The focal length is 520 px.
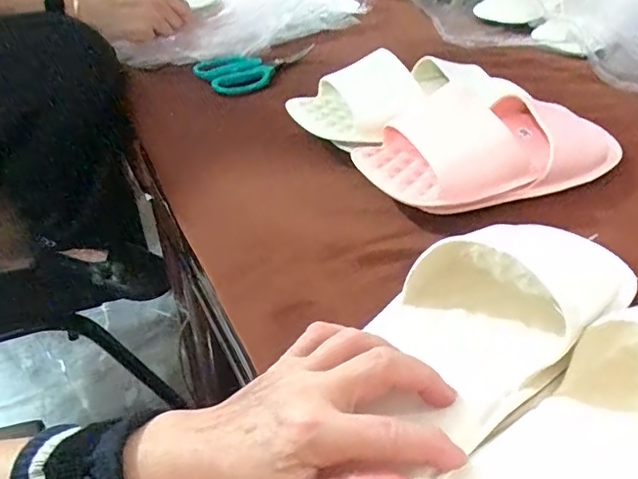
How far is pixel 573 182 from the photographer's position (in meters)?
0.456

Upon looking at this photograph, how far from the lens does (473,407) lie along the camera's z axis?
28.0 cm

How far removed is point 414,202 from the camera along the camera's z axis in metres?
0.408

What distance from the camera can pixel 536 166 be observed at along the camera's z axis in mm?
434

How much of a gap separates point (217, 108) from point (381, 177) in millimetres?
258

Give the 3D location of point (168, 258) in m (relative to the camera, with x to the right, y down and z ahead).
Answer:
(-0.247, 0.031, 0.854)

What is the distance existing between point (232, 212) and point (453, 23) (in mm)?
418

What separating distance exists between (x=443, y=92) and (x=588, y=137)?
141 mm

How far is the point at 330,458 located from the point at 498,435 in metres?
0.095

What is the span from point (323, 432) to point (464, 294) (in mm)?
158

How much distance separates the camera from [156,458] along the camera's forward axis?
0.255m

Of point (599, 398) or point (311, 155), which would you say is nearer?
point (599, 398)

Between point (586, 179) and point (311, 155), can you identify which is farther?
point (311, 155)

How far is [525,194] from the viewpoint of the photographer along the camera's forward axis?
0.438 meters

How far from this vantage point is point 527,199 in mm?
440

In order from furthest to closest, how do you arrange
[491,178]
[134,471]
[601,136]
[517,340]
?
1. [601,136]
2. [491,178]
3. [517,340]
4. [134,471]

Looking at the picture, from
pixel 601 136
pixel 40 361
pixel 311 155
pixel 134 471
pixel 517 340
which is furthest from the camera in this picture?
pixel 40 361

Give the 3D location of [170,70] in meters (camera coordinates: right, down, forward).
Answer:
(-0.181, -0.206, 0.635)

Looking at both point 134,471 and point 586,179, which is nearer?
point 134,471

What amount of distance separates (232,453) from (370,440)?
0.215 feet

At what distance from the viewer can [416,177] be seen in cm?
42.9

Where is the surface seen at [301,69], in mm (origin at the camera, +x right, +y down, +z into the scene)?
(-20, -197, 603)

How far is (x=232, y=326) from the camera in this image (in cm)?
94.8
